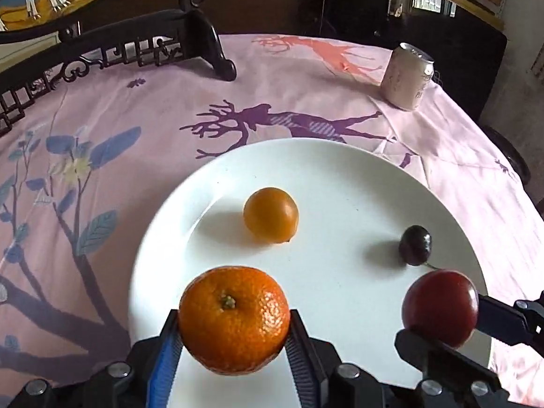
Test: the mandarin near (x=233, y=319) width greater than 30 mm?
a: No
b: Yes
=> b
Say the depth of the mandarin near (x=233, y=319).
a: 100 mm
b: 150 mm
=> a
